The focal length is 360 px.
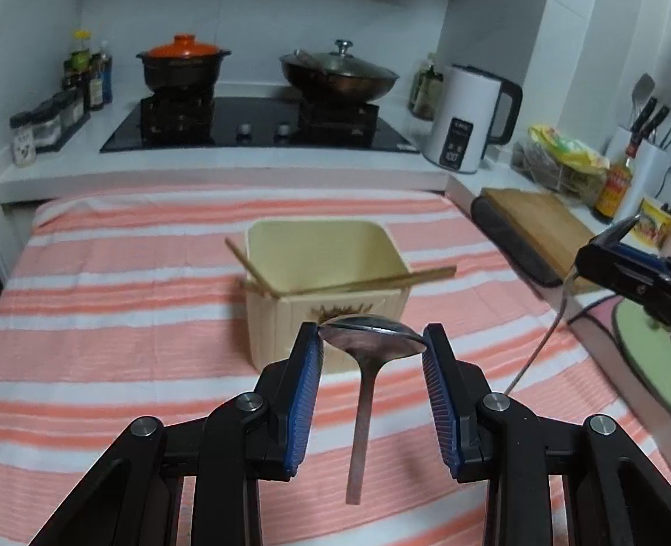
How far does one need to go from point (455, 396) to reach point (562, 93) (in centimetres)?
109.3

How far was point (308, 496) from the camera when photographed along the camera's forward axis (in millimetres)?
289

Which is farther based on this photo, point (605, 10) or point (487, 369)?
point (605, 10)

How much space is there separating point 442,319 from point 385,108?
92.2cm

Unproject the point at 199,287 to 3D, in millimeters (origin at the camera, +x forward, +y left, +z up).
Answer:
(467, 185, -23)

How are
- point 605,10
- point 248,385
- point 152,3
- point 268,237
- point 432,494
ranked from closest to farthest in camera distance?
point 432,494 → point 248,385 → point 268,237 → point 605,10 → point 152,3

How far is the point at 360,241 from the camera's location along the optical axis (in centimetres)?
44.0

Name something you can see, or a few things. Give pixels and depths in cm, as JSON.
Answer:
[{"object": "striped cloth", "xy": [141, 382], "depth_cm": 34.4}, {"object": "spoon", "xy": [371, 342], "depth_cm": 11.2}, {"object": "cream box", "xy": [322, 264], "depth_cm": 45.5}]

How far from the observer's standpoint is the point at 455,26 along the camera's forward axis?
3.223 ft

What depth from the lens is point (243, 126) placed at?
731 mm

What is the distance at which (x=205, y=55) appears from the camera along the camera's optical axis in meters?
0.697

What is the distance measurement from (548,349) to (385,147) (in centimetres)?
59.0

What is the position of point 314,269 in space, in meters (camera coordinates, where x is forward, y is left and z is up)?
(0.456, 0.027, 0.004)

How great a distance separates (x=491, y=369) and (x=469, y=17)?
43.42 inches

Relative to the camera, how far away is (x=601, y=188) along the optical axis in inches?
28.22

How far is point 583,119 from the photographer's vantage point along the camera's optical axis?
2.545ft

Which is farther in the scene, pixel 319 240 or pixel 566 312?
pixel 566 312

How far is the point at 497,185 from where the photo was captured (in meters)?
0.772
